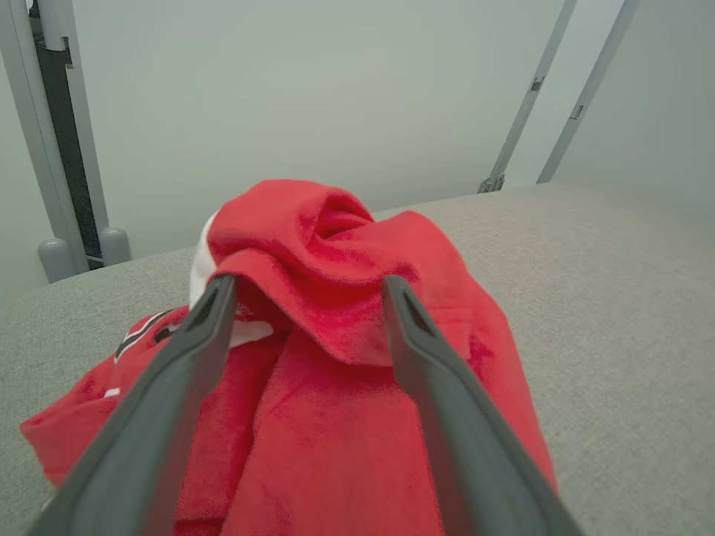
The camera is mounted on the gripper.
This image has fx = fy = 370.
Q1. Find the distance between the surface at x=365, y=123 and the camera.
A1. 71 cm

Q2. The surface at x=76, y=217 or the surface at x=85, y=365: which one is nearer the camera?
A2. the surface at x=85, y=365

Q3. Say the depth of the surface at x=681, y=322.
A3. 37 cm

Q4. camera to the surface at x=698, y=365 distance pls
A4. 32 cm

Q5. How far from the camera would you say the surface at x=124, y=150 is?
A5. 46 cm

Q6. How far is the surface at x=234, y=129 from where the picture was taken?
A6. 54 cm

